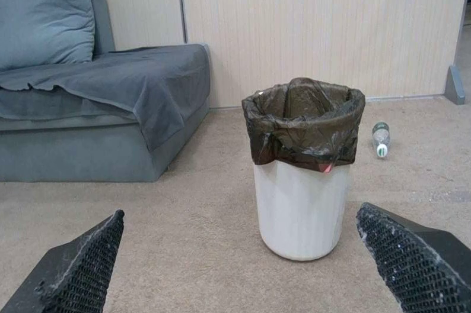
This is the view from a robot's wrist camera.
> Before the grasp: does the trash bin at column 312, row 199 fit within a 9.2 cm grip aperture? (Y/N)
N
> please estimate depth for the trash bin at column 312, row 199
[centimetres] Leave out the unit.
53.7
